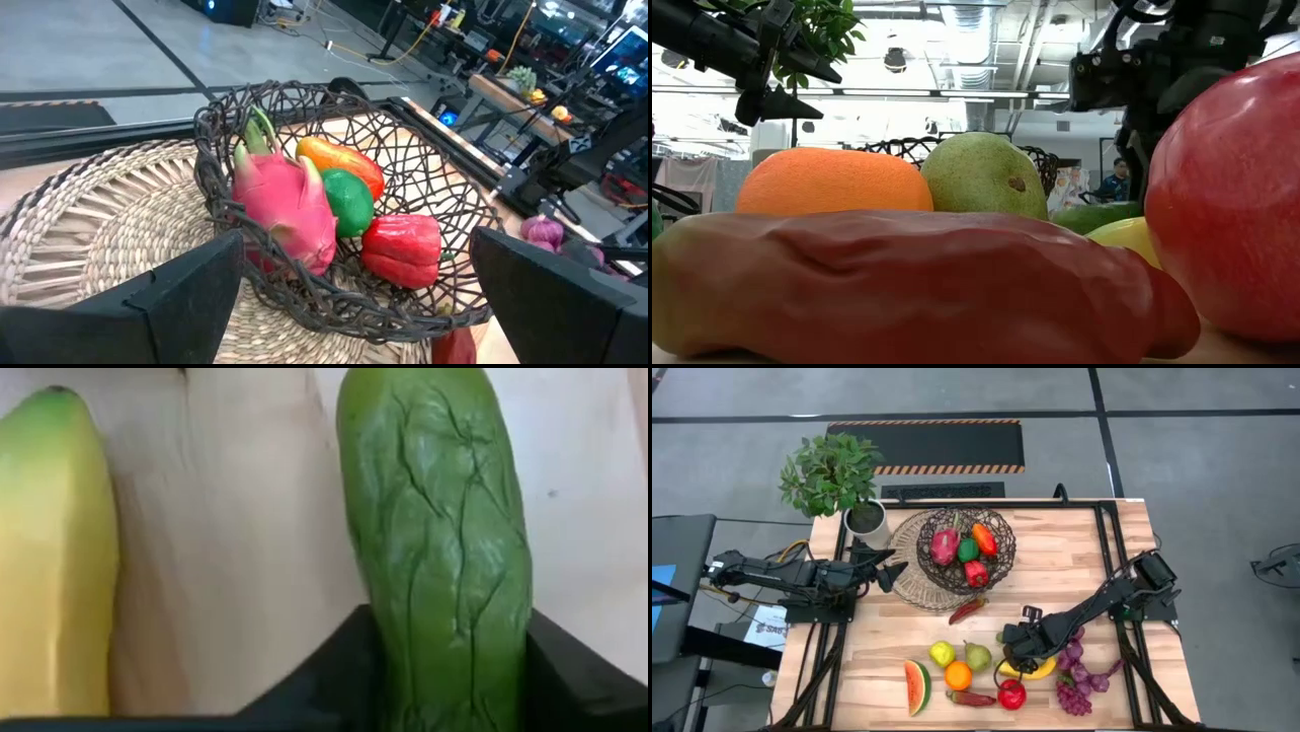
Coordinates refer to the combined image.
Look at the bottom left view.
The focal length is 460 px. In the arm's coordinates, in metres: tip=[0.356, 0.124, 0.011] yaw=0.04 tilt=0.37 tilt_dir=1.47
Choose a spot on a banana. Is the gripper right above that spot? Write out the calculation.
Banana: pixel (17, 560)
Going straight down, the gripper lands at: (427, 624)
Gap right in the picture ≈ -0.088 m
Gap up in the picture ≈ 0.016 m
Picture right, in the arm's axes = (cos(yaw), sin(yaw)) = (cos(0.04), sin(0.04)) = (0.999, 0.040)
Picture up, in the arm's axes = (-sin(yaw), cos(yaw)) = (-0.040, 0.999)
Move = gap right · picture right + gap up · picture up = -0.088 · (0.999, 0.040) + 0.016 · (-0.040, 0.999) = (-0.089, 0.012) m
New position = tip + move = (0.356, 0.124) + (-0.089, 0.012) = (0.267, 0.136) m
Distance to move = √((-0.089)² + 0.012²) = 0.090 m
Lined up (within 0.02 m)? 0.090 ≥ 0.02, so no
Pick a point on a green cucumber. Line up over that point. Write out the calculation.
Green cucumber: pixel (438, 504)
Going straight down, the gripper lands at: (427, 624)
Gap right in the picture ≈ -0.002 m
Gap up in the picture ≈ 0.026 m
Picture right, in the arm's axes = (cos(yaw), sin(yaw)) = (cos(0.04), sin(0.04)) = (0.999, 0.040)
Picture up, in the arm's axes = (-sin(yaw), cos(yaw)) = (-0.040, 0.999)
Move = gap right · picture right + gap up · picture up = -0.002 · (0.999, 0.040) + 0.026 · (-0.040, 0.999) = (-0.003, 0.026) m
New position = tip + move = (0.356, 0.124) + (-0.003, 0.026) = (0.353, 0.150) m
Distance to move = √((-0.003)² + 0.026²) = 0.026 m
Lined up to begin with (within 0.02 m)? 0.026 ≥ 0.02, so no
